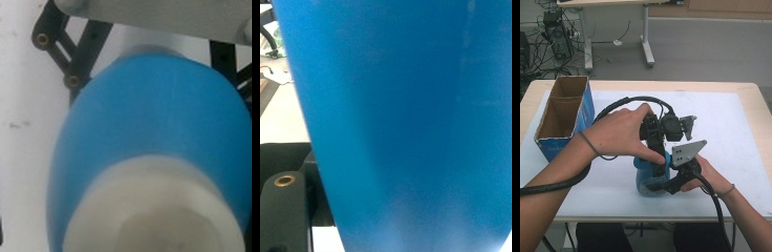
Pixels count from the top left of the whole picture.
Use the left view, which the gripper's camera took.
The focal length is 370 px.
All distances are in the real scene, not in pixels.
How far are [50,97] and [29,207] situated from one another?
8.7 cm

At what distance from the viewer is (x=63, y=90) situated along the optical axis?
0.878ft

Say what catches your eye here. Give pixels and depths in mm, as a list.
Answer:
- upright blue bottle (154, 198): 83 mm

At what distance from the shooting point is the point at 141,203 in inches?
3.28

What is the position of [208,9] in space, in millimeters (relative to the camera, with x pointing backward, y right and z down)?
(-126, 28, -39)

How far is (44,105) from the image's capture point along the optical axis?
27.0cm

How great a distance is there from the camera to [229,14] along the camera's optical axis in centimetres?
12.6

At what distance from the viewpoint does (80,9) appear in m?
0.132

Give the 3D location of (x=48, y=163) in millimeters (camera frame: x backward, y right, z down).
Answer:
(-274, -59, 28)

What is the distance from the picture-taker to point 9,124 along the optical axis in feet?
0.891

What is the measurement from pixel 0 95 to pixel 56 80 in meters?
0.043

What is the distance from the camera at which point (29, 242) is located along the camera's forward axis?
0.287 metres

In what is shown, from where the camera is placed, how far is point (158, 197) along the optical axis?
0.274ft
